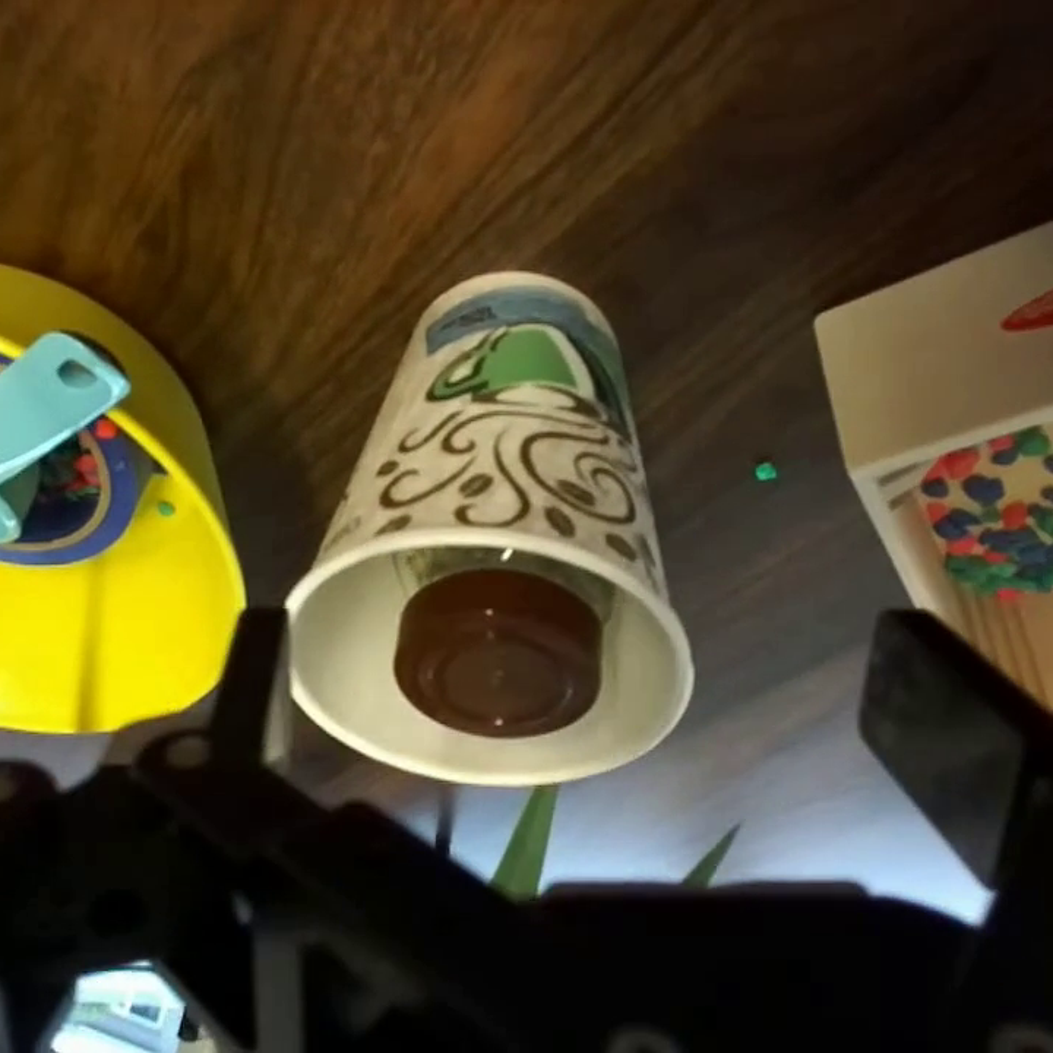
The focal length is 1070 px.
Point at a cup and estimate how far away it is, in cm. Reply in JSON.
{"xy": [521, 445], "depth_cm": 22.6}
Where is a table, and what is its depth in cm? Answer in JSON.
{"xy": [323, 132], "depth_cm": 26.8}
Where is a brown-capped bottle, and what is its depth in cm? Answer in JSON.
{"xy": [500, 654], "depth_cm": 22.0}
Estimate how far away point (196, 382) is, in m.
0.333
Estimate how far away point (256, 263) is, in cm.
29.9
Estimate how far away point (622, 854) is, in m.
0.501
